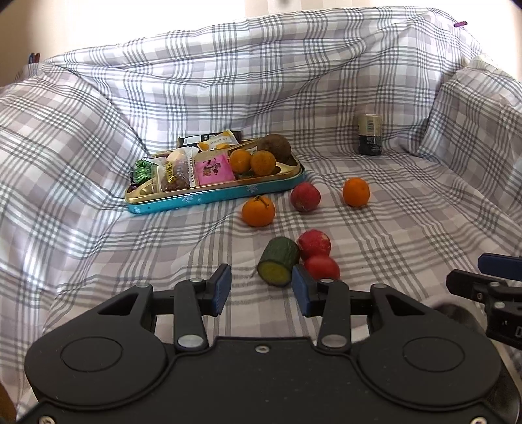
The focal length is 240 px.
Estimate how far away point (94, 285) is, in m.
0.230
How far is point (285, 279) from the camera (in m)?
0.224
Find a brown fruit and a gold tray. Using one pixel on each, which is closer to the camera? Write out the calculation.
Brown fruit: pixel (274, 143), depth ≈ 40.2 cm
Gold tray: pixel (142, 193), depth ≈ 36.2 cm
Comparison: 36.2 < 40.2
Closer: gold tray
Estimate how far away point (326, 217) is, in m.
0.326
